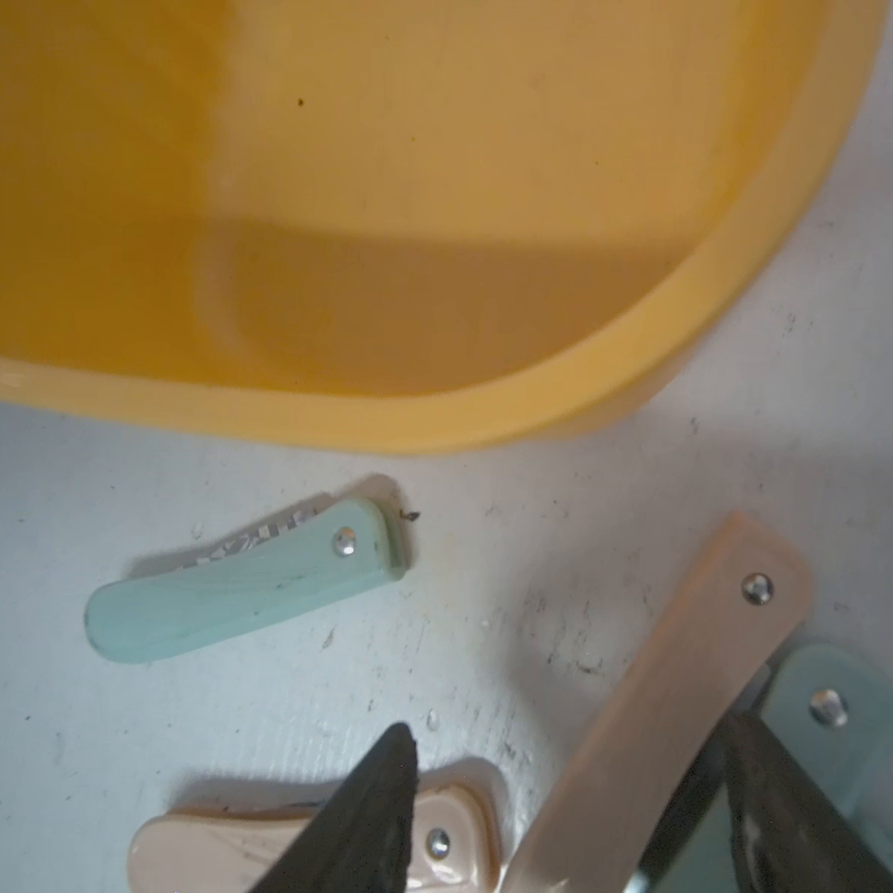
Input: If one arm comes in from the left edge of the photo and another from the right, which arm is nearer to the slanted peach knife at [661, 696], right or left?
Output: right
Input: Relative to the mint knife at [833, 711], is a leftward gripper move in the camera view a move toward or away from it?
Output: away from
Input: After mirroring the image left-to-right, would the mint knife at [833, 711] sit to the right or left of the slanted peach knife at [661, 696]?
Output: left
